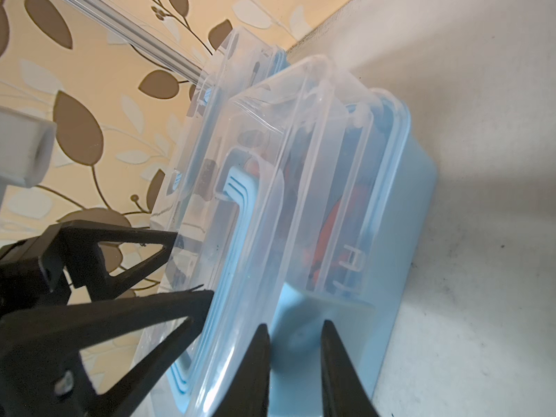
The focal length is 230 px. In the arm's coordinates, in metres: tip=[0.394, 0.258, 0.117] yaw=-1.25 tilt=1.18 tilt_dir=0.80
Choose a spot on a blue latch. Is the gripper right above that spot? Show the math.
Blue latch: at (329, 310)
Spot straight below the gripper: (287, 339)
Error right in the picture ≈ 0.013 m
Error up in the picture ≈ 0.010 m
Picture right, in the arm's axes = (cos(yaw), sin(yaw)) = (cos(-1.25), sin(-1.25)) = (0.315, -0.949)
Picture up, in the arm's axes = (-sin(yaw), cos(yaw)) = (0.949, 0.315)
Move = error right * picture right + error up * picture up = 0.013 * (0.315, -0.949) + 0.010 * (0.949, 0.315) = (0.014, -0.009) m
Goal = tip + move = (0.394, 0.258) + (0.014, -0.009) = (0.408, 0.249) m
Length of the move = sqrt(0.014^2 + (-0.009)^2) = 0.017 m
Lined up (within 0.02 m)? 0.017 < 0.02, so yes
